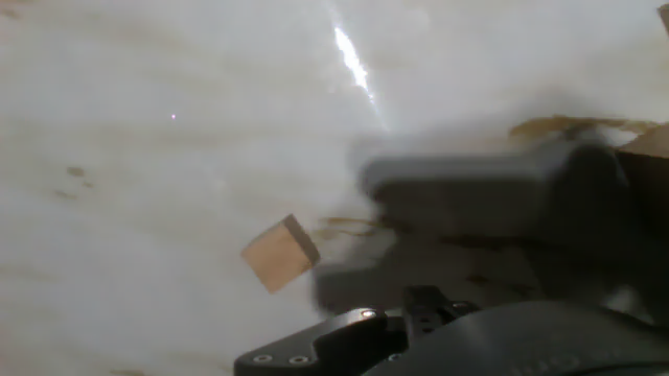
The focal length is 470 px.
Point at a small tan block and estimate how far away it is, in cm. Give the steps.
Location: (282, 255)
Endpoints: (255, 273), (308, 235)
Size in the image = sqrt((308 - 255)^2 + (273 - 235)^2) = 65 px
Real size: about 4.1 cm
Depth = focal length * real size / size in the image = 470 * 4.1 / 65 = 29.6 cm
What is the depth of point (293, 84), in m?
0.268
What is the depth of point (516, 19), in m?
0.256
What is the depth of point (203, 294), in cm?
29.8
